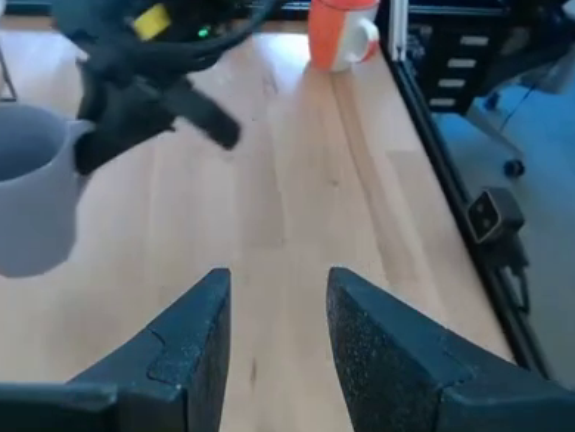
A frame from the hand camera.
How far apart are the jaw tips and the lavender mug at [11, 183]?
220 mm.
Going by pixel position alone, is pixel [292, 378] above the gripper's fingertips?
No.
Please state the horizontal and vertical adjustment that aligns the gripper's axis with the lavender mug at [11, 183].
Left by 140 mm, down by 29 mm.
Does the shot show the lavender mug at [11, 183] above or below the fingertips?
Above.
